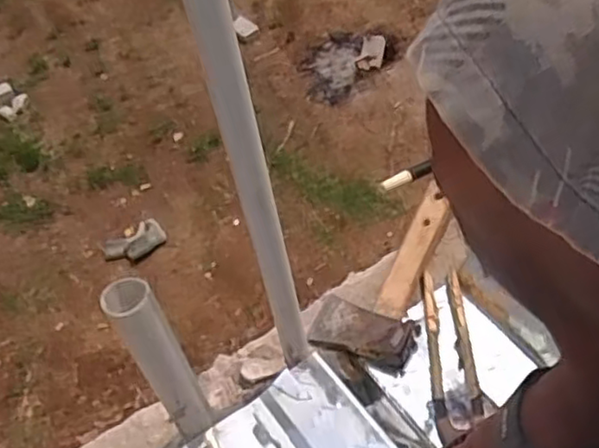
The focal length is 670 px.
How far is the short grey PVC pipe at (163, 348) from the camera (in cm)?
50.5
